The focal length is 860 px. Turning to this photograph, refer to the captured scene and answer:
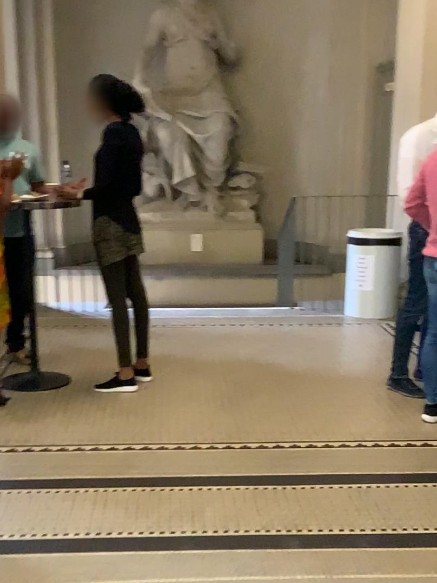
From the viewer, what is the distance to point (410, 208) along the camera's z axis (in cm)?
447

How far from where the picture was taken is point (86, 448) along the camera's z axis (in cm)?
408

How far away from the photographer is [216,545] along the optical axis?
10.0ft

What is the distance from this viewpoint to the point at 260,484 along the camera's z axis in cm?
366

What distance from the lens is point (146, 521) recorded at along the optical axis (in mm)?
3282

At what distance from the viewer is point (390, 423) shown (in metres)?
4.45

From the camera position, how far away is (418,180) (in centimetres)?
437
